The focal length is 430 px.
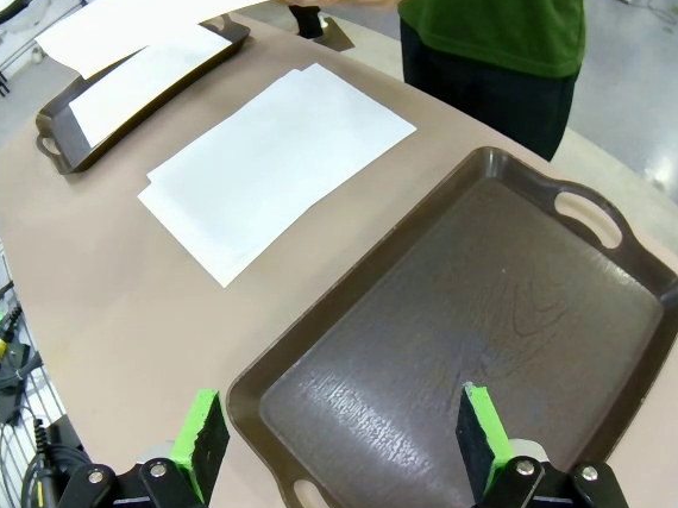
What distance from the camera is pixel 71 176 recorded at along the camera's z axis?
0.591 m

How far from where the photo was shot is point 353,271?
0.396 m

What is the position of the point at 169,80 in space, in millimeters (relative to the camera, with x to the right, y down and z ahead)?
(-290, -299, 657)

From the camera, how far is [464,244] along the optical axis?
41.8 centimetres

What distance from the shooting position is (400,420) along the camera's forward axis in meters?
0.346

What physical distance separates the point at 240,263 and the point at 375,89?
300 millimetres

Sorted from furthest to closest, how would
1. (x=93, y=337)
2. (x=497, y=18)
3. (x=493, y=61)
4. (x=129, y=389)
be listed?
(x=493, y=61) → (x=497, y=18) → (x=93, y=337) → (x=129, y=389)

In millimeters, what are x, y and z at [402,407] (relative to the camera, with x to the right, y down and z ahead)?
(55, 132, 351)

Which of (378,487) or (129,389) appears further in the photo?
(129,389)

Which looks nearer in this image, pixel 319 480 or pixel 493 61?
pixel 319 480

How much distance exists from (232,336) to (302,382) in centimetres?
9.0

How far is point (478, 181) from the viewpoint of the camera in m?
0.451

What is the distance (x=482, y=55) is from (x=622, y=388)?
51.8 centimetres

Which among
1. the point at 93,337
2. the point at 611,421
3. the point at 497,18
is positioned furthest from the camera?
the point at 497,18

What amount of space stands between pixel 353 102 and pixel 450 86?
26.0 centimetres

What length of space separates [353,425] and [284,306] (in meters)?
0.137

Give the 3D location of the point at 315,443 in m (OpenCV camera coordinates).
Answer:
(-0.020, 0.163, 0.347)

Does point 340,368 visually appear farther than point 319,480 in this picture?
Yes

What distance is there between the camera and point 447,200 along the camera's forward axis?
17.17 inches

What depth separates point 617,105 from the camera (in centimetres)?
160.0

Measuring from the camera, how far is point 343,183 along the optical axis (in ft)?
1.592

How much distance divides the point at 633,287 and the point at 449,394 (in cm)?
22.4

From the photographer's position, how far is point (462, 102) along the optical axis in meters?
0.726
